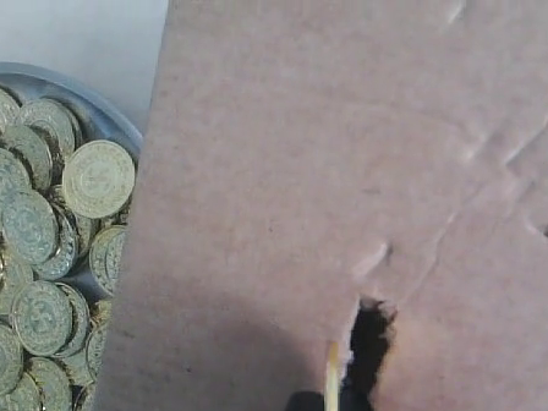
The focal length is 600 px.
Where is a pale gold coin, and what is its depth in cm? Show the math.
Position in the image: (98, 180)
Edges: (99, 141), (99, 218)
Size in pixels = 218 - 141 = 77 px
Actual size: about 3.4 cm
Depth = focal length * actual size / size in pixels = 600 * 3.4 / 77 = 26.5 cm
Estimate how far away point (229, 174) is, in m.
0.140
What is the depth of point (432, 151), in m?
0.127
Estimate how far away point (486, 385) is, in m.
0.126
